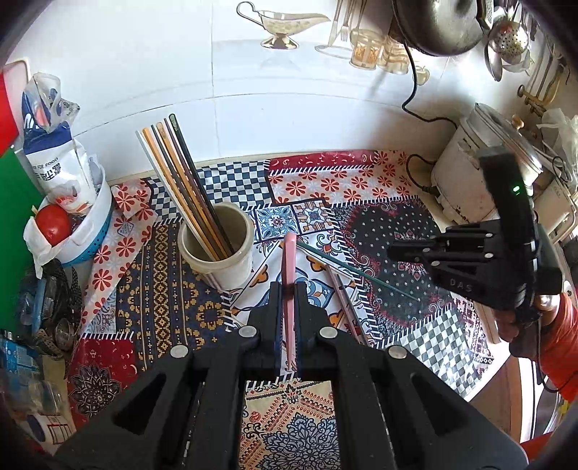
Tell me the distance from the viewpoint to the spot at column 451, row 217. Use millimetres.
433

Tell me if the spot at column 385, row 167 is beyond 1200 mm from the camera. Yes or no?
no

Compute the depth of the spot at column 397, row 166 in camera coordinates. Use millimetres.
504

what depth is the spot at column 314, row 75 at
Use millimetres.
293

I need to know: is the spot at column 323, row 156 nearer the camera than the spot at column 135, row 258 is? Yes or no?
no

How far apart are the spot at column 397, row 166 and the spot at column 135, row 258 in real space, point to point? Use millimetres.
609

